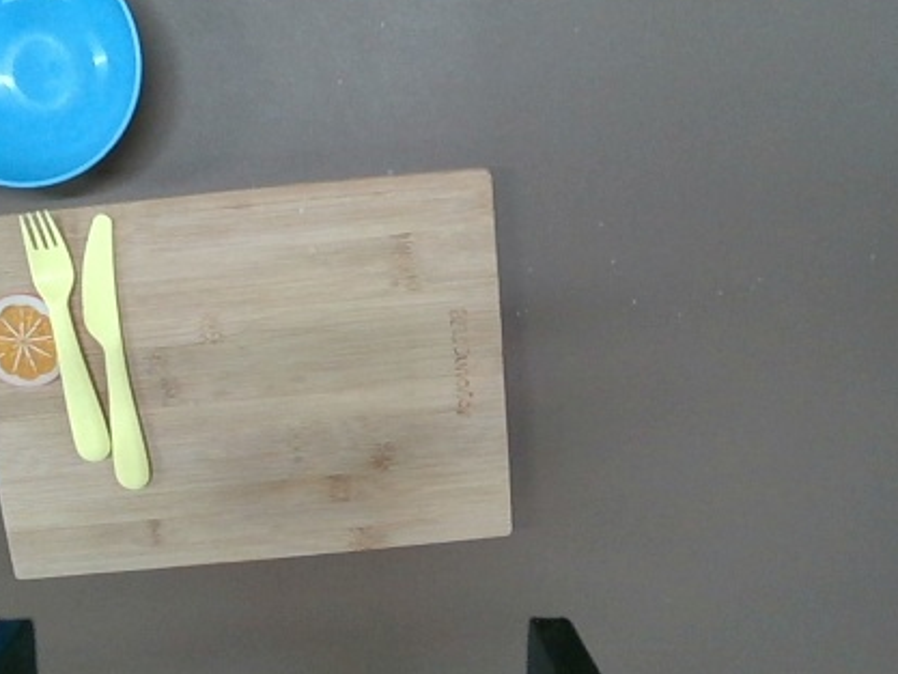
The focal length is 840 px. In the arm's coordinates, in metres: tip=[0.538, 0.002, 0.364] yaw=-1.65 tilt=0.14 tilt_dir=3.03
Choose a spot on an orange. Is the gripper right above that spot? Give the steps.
Orange: pixel (16, 324)
Going straight down, the gripper lands at: (321, 292)
Gap right in the image ~ -0.188 m
Gap up in the image ~ -0.015 m
Image right, in the arm's axes = (cos(yaw), sin(yaw)) = (cos(-1.65), sin(-1.65)) = (-0.079, -0.997)
Image up, in the arm's axes = (-sin(yaw), cos(yaw)) = (0.997, -0.079)
Move = gap right * image right + gap up * image up = -0.188 * (-0.079, -0.997) + (-0.015) * (0.997, -0.079) = (0.000, 0.189) m
Target = tip + move = (0.538, 0.002) + (0.000, 0.189) = (0.538, 0.191) m
Length of the move = sqrt(0.000**2 + 0.189**2) = 0.189 m
Lined up (within 0.02 m)? 0.189 >= 0.02, so no
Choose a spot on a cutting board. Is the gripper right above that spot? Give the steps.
Cutting board: pixel (313, 324)
Going straight down, the gripper lands at: (321, 292)
Gap right in the image ~ -0.006 m
Gap up in the image ~ -0.020 m
Image right, in the arm's axes = (cos(yaw), sin(yaw)) = (cos(-1.65), sin(-1.65)) = (-0.079, -0.997)
Image up, in the arm's axes = (-sin(yaw), cos(yaw)) = (0.997, -0.079)
Move = gap right * image right + gap up * image up = -0.006 * (-0.079, -0.997) + (-0.020) * (0.997, -0.079) = (-0.019, 0.008) m
Target = tip + move = (0.538, 0.002) + (-0.019, 0.008) = (0.519, 0.010) m
Length of the move = sqrt((-0.019)**2 + 0.008**2) = 0.021 m
Lined up (within 0.02 m)? 0.021 >= 0.02, so no
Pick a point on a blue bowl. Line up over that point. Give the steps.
Blue bowl: pixel (16, 54)
Going straight down, the gripper lands at: (321, 292)
Gap right in the image ~ -0.174 m
Gap up in the image ~ 0.145 m
Image right, in the arm's axes = (cos(yaw), sin(yaw)) = (cos(-1.65), sin(-1.65)) = (-0.079, -0.997)
Image up, in the arm's axes = (-sin(yaw), cos(yaw)) = (0.997, -0.079)
Move = gap right * image right + gap up * image up = -0.174 * (-0.079, -0.997) + 0.145 * (0.997, -0.079) = (0.158, 0.162) m
Target = tip + move = (0.538, 0.002) + (0.158, 0.162) = (0.696, 0.164) m
Length of the move = sqrt(0.158**2 + 0.162**2) = 0.226 m
Lined up before the move (within 0.02 m)? 0.226 >= 0.02, so no
